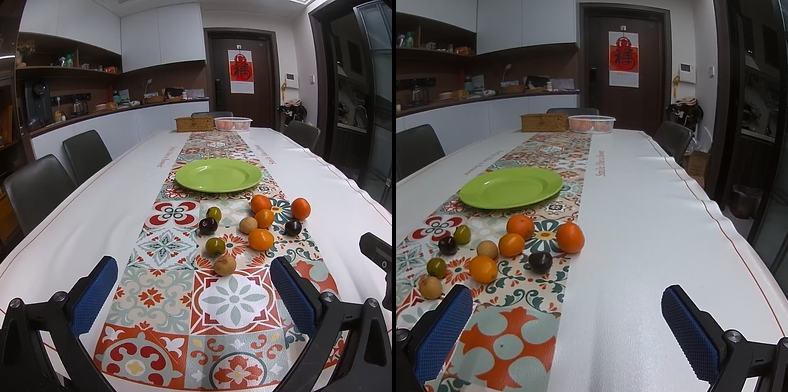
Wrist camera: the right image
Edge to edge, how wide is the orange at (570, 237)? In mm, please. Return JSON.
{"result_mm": 34}

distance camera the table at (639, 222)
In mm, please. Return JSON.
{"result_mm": 370}

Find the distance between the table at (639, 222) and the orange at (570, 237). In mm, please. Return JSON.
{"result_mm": 144}

